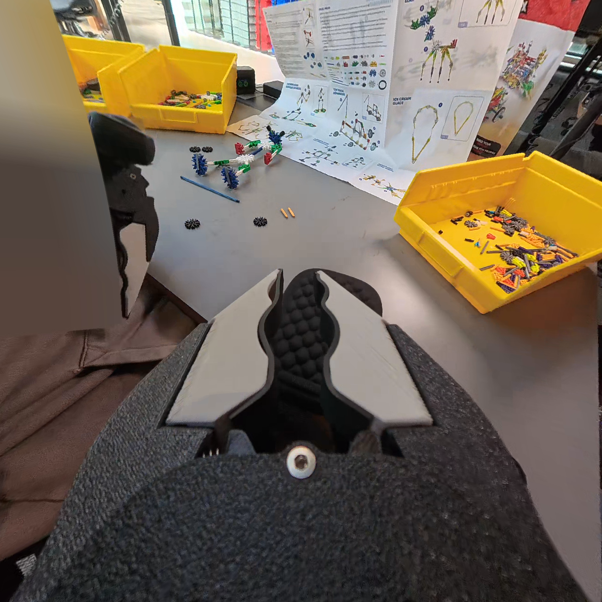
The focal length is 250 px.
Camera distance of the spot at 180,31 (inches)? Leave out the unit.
173.1

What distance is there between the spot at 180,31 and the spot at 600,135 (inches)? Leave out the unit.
240.4

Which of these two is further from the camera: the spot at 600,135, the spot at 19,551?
spot at 600,135

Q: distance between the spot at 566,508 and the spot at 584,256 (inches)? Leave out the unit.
9.8

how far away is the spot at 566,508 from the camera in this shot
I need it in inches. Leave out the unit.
8.7

